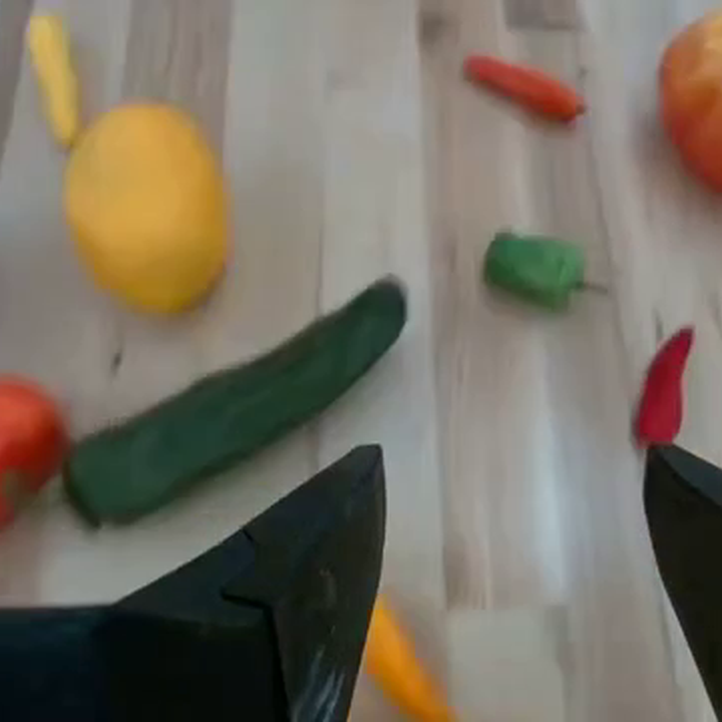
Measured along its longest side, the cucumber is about 5 inches.
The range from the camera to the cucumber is 8 inches.
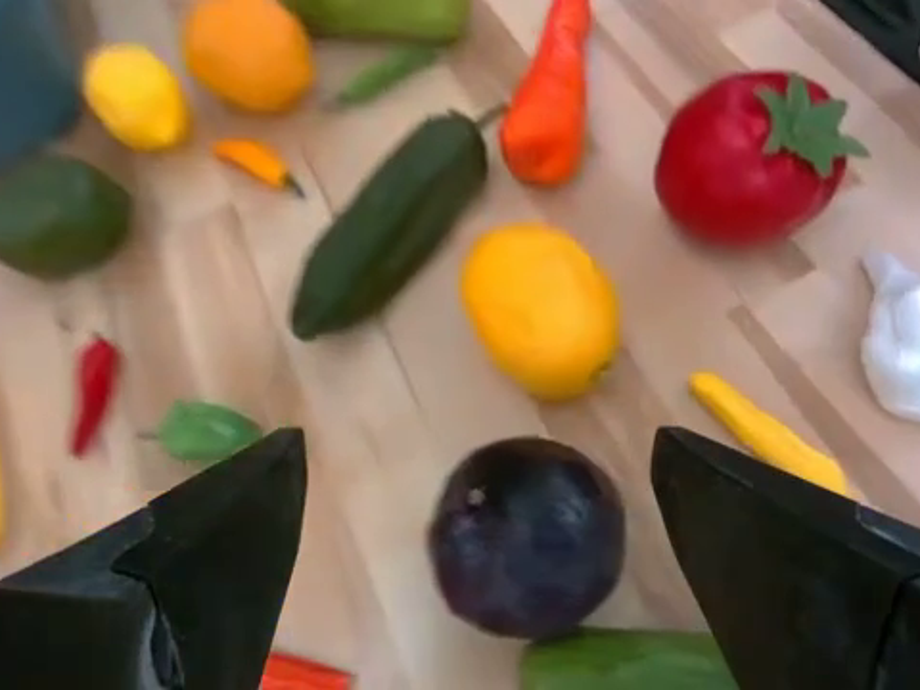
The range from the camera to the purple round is 7 inches.
